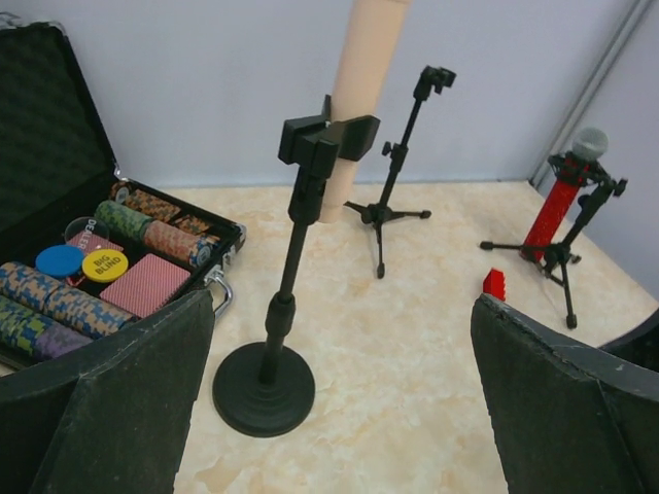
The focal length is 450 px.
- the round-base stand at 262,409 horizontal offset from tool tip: Left 3 in.
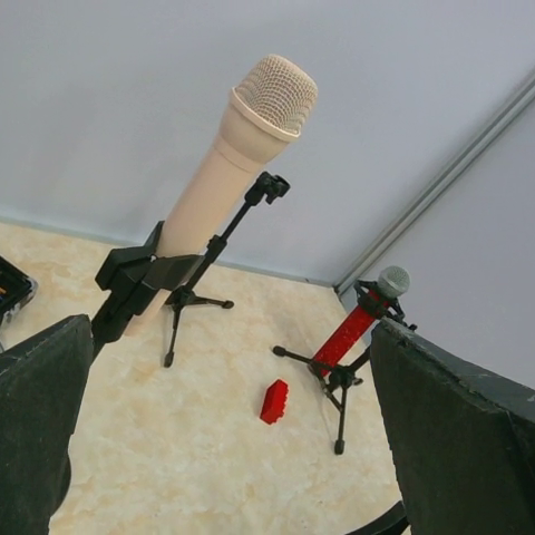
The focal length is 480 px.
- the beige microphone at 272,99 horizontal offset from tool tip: Right 1 in.
